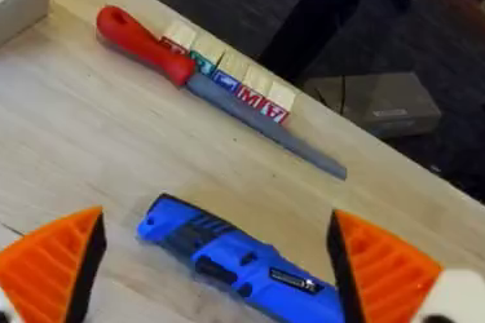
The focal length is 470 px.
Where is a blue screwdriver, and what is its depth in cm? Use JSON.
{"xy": [246, 271], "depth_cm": 37.3}
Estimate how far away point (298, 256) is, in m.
0.448
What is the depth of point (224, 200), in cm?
44.3
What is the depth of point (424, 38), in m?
2.597
